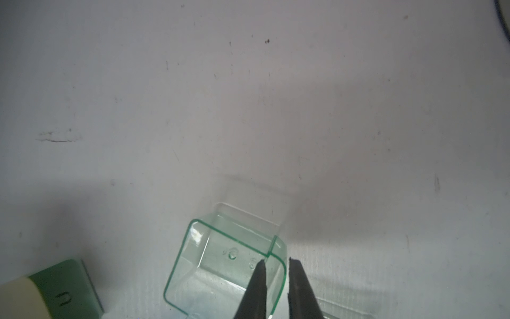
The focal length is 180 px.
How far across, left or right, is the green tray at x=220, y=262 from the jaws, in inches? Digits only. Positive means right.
-1.5
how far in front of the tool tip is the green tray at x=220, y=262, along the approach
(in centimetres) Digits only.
2.7
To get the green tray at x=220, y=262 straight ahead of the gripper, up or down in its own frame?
down
